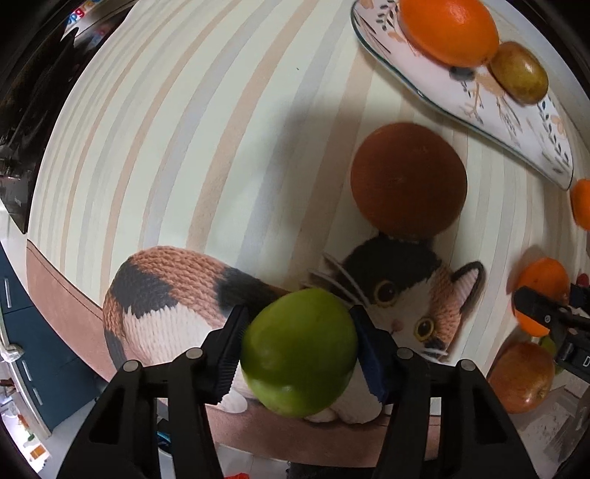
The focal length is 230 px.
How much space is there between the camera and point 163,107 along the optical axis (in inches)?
4.63

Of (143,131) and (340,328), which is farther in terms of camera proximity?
(143,131)

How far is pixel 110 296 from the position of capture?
0.124 metres

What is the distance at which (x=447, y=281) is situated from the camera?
11.7 centimetres

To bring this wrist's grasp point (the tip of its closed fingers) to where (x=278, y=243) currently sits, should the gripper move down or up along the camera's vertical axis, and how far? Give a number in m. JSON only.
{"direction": "up", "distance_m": 0.038}

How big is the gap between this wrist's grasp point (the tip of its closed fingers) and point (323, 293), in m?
0.039

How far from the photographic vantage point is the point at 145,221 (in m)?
0.121

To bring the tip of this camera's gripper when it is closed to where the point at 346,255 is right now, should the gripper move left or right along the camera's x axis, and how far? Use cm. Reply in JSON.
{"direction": "right", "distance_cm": 2.7}

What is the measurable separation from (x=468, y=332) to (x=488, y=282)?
1.52 inches

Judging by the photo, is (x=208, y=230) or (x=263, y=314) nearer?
(x=263, y=314)

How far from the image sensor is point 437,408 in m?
0.121

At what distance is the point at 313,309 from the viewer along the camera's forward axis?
89 millimetres

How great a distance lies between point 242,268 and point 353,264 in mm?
60

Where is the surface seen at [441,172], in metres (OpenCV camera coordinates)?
(0.055, -0.029, 0.070)

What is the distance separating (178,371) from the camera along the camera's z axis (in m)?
0.060

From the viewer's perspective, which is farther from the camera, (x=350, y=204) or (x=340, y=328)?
(x=350, y=204)

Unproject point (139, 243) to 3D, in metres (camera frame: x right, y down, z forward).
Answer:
(-0.102, -0.005, 0.122)

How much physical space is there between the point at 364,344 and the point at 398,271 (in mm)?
51

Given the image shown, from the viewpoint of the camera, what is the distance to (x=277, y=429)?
0.403 ft

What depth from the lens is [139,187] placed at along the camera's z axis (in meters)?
0.120

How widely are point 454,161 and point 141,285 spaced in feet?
0.602

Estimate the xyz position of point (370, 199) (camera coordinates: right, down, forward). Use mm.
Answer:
(27, -19, 79)

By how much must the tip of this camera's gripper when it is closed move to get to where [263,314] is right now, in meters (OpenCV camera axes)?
(-0.014, -0.007, -0.037)

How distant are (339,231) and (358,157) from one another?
1.91 inches

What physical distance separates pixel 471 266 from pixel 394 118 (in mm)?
107
